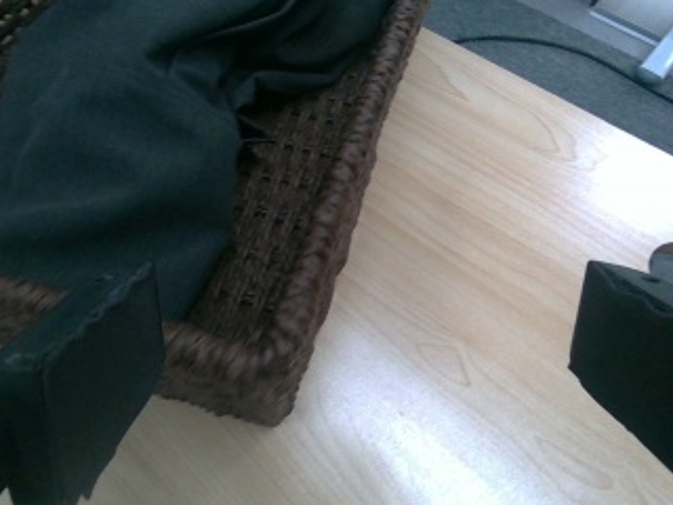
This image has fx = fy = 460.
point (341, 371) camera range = 9 in
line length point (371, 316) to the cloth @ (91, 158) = 6 in
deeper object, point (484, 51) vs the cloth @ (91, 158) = point (484, 51)
